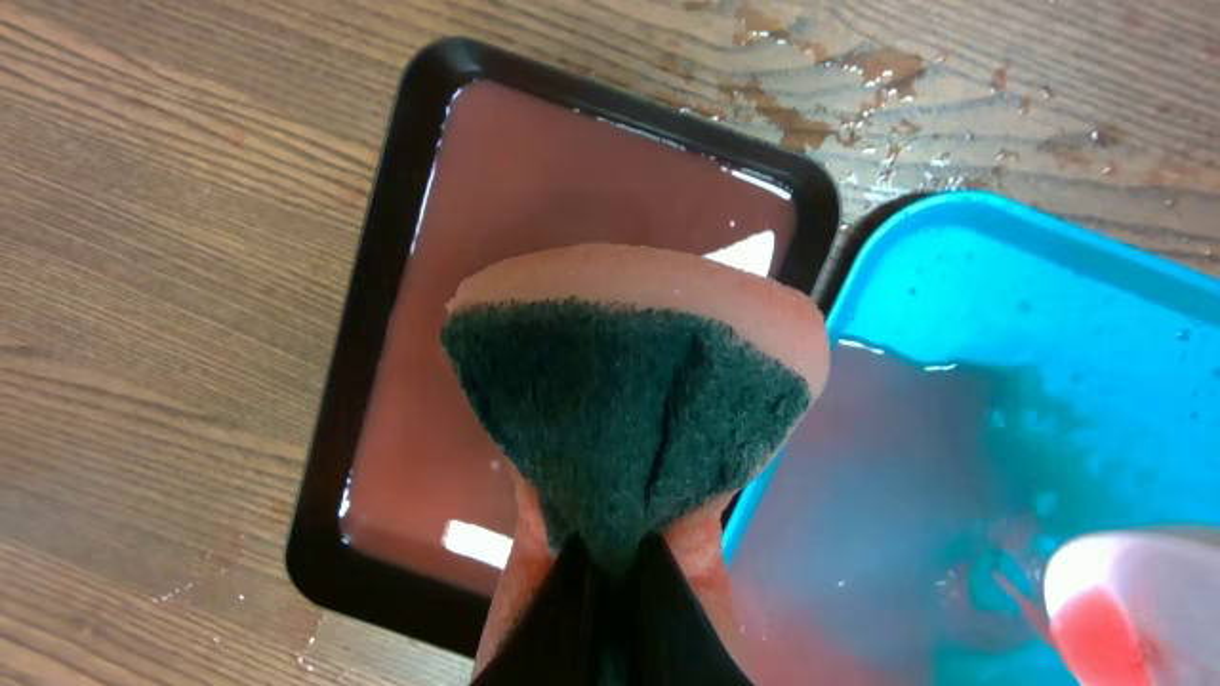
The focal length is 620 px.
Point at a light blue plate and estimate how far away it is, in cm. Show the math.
Location: (1064, 324)
Edges: (926, 622), (1110, 241)
Size in pixels = √((1110 - 926)² + (622 - 241)²) = 423 px
Real size ≈ 20.5 cm
Depth = focal length × real size / size in pixels = 620 × 20.5 / 423 = 30.0 cm
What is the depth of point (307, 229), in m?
0.305
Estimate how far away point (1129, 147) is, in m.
0.273
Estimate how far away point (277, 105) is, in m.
0.295
